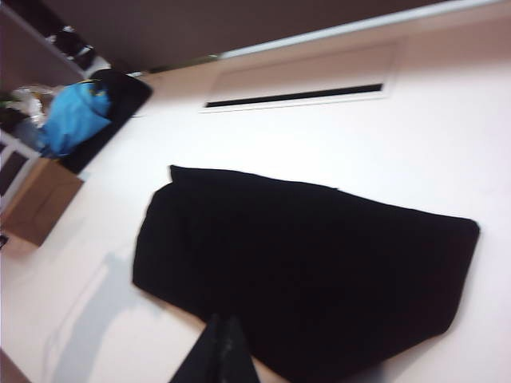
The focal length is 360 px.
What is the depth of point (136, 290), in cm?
56.0
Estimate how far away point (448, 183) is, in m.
0.39
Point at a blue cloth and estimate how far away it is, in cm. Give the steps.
Position in the image: (81, 107)
Edge pixels: (41, 140), (106, 91)
Size in pixels = sqrt((106 - 41)**2 + (140 - 91)**2) = 81 px
True size ~ 19.2 cm
Distance = focal length * true size / size in pixels = 360 * 19.2 / 81 = 85.3 cm
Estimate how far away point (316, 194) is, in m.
0.45
